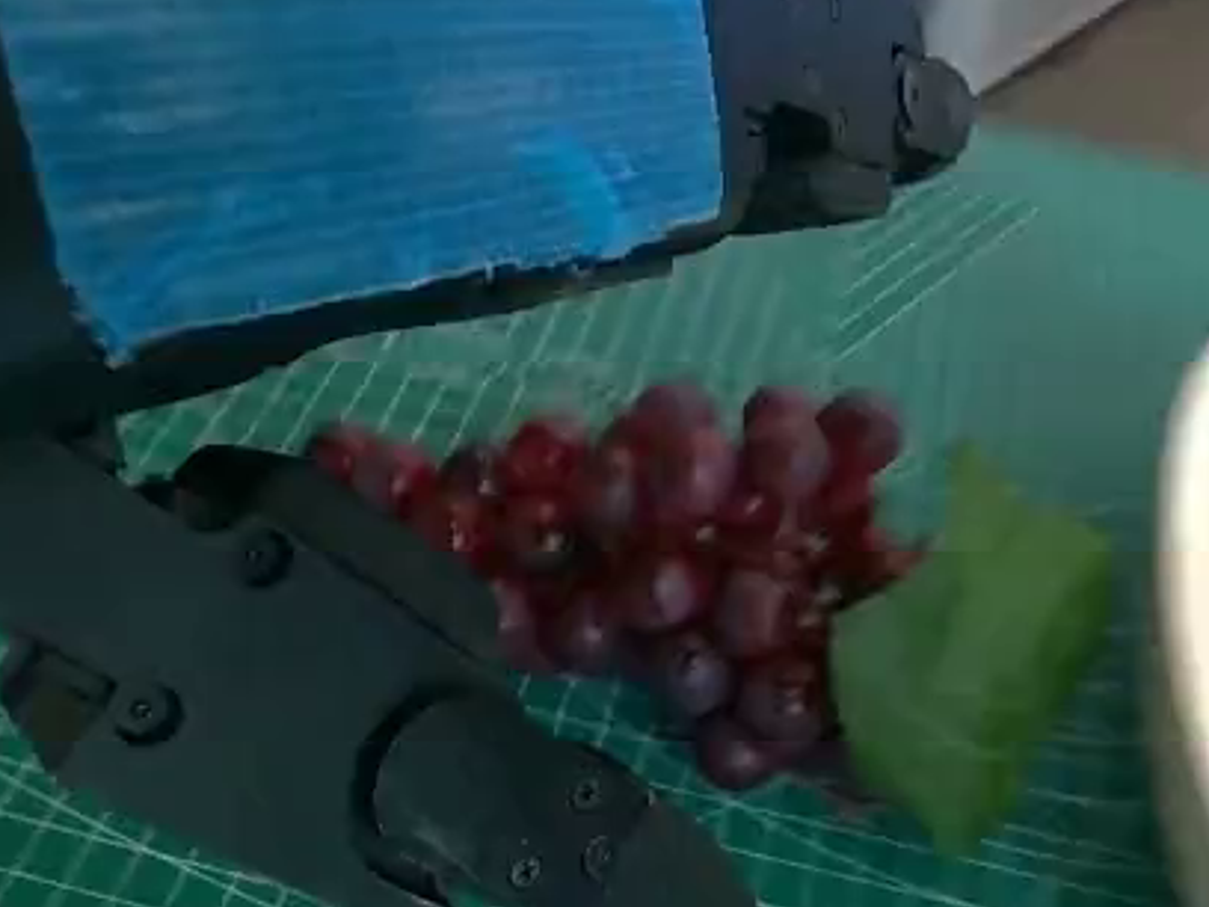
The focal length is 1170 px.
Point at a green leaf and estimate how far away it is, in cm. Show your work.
Location: (958, 665)
Edge pixels: (874, 790), (1059, 511)
Size in pixels = √((1059 - 874)² + (790 - 511)²) = 335 px
Real size ≈ 6.3 cm
Depth = focal length × real size / size in pixels = 1170 × 6.3 / 335 = 22.0 cm
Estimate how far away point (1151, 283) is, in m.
0.41
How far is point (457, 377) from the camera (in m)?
0.32
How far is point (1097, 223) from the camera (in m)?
0.43
